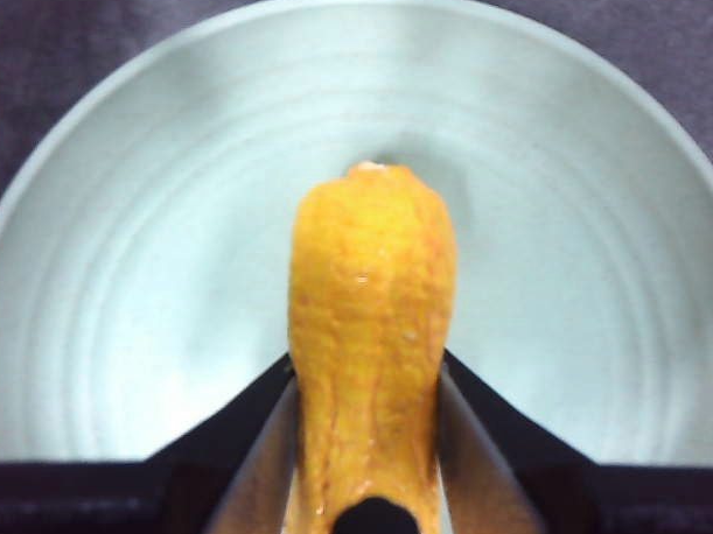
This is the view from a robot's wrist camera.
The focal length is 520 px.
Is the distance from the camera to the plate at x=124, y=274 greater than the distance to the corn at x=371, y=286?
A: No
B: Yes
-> B: Yes
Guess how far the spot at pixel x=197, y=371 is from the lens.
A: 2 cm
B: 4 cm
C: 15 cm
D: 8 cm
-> C: 15 cm
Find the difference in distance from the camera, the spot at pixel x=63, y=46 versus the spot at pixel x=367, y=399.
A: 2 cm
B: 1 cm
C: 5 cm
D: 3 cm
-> C: 5 cm
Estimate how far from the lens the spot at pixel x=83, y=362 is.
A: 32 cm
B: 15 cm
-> B: 15 cm
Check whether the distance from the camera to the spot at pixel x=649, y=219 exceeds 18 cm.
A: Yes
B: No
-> B: No
